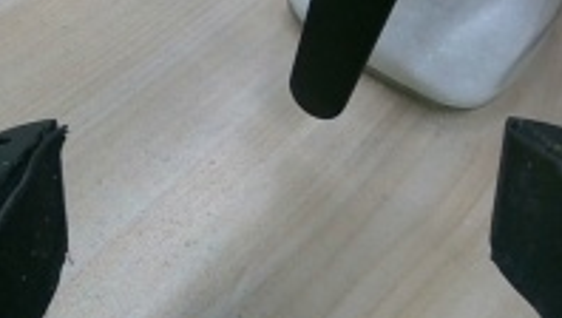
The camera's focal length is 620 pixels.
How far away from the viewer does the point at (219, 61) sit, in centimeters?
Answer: 18.2 cm
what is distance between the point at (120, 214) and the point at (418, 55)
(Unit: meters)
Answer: 0.090 m
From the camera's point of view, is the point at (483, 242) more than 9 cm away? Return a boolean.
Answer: true
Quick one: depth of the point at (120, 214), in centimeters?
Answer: 15.2 cm
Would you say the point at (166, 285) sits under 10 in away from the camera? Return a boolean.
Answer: true
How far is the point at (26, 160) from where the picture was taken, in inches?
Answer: 3.2 in
